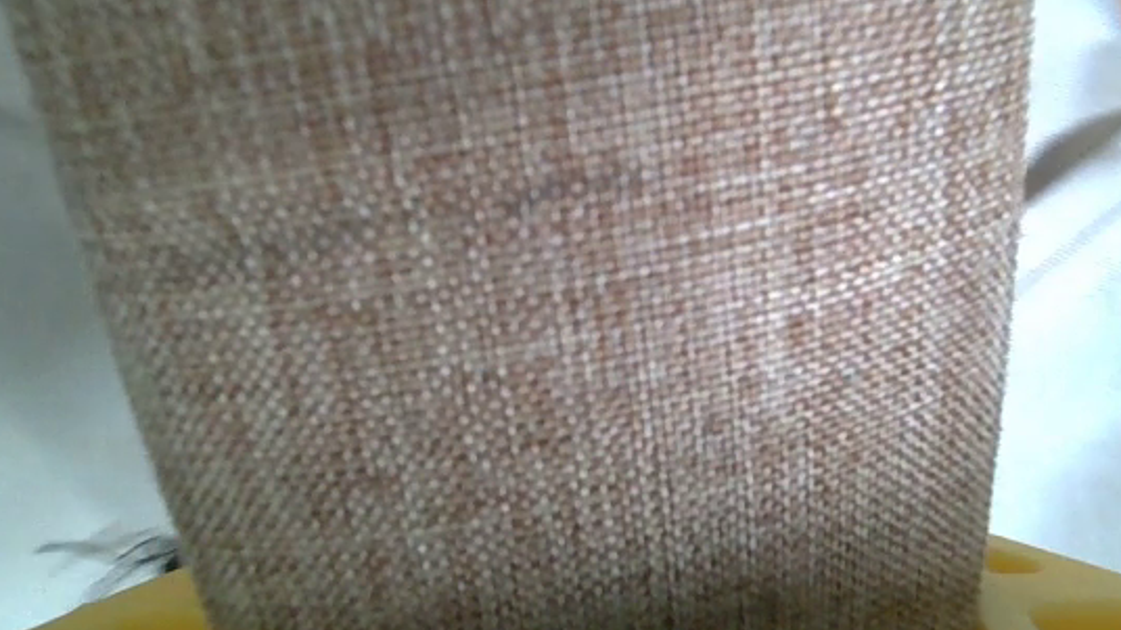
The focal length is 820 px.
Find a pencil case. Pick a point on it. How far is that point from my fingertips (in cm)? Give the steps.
Where the fingertips would meet: pixel (631, 567), depth ≈ 9.4 cm
Pencil case: pixel (567, 248), depth ≈ 5.3 cm
Forward = object depth - fingertip depth = 5.3 - 9.4 = -4.1 cm
Right of the fingertips ≈ -0.5 cm
Down from the fingertips ≈ -3.6 cm
Distance = sqrt(forward^2 + right^2 + down^2) = sqrt((-4.1)^2 + (-0.5)^2 + (-3.6)^2) = 5.5 cm
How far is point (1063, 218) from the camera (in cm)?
19.3
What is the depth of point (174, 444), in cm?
5.3
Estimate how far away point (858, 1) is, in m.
0.052
